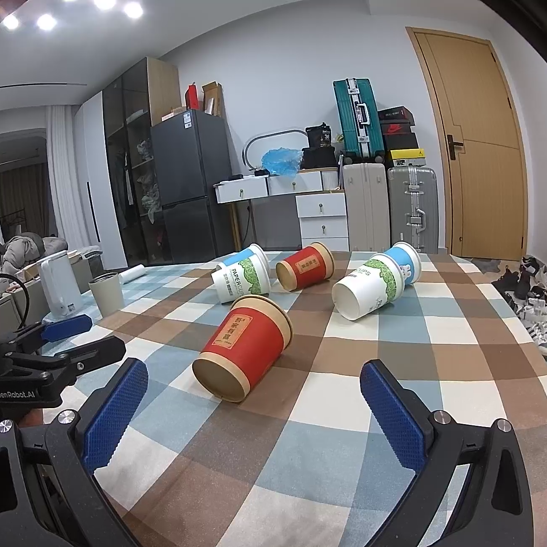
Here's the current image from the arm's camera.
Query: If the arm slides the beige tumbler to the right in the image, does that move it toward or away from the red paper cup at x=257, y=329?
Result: Toward.
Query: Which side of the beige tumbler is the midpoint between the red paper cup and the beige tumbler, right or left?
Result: Right.
